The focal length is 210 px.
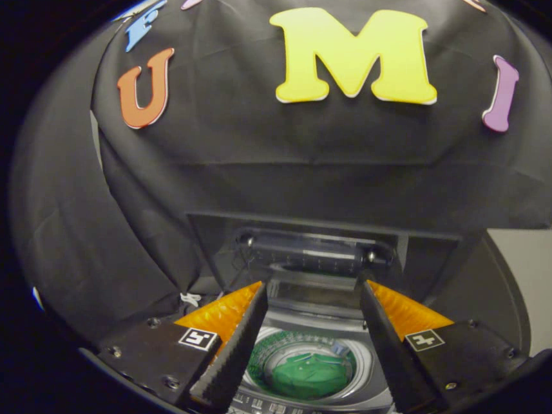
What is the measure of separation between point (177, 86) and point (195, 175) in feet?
1.074

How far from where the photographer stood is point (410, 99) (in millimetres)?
321

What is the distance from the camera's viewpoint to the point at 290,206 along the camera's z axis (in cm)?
59.3

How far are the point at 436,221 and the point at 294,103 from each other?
22.13 inches

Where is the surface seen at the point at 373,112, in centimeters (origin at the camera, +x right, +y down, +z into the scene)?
(20.5, -24.3, 37.5)

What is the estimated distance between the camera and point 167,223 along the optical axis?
80.6cm

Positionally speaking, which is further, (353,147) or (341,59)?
(353,147)

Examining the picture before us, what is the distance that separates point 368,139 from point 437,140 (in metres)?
0.181

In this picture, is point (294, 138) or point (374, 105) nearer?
point (374, 105)

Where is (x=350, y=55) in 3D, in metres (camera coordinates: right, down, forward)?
(0.132, -0.374, 0.302)

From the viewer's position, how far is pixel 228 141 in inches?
20.43

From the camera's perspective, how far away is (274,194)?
0.581 meters

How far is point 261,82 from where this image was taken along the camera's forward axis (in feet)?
1.313

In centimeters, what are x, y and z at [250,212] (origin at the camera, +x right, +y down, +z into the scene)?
(-8.2, 1.8, 64.9)

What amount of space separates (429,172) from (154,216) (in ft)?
3.367

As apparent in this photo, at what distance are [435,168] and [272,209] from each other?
1.567 feet

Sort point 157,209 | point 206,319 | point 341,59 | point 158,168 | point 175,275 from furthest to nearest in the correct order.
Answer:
1. point 175,275
2. point 157,209
3. point 158,168
4. point 341,59
5. point 206,319

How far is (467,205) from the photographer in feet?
1.404

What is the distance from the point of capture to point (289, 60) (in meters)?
0.347

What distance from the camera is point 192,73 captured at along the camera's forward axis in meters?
0.415

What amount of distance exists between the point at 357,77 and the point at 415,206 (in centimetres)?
42.3

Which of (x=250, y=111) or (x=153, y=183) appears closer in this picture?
(x=250, y=111)

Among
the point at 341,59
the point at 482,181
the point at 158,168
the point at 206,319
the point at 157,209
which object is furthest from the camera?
the point at 157,209
